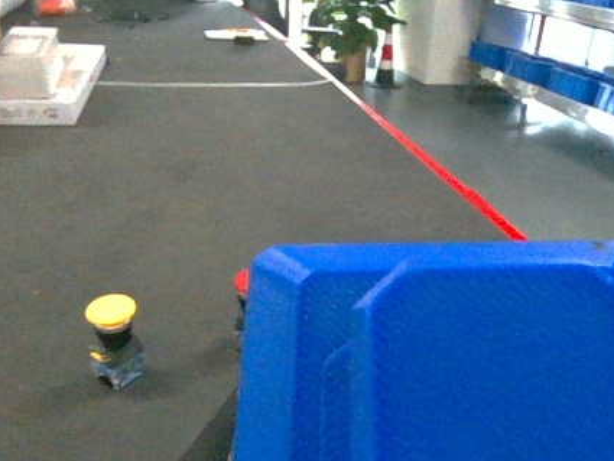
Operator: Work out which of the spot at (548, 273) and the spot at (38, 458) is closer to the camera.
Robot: the spot at (548, 273)
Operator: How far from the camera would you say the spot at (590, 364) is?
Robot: roughly 6 centimetres
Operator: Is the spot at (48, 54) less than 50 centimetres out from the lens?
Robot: no
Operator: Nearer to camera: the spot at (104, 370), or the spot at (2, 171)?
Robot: the spot at (104, 370)
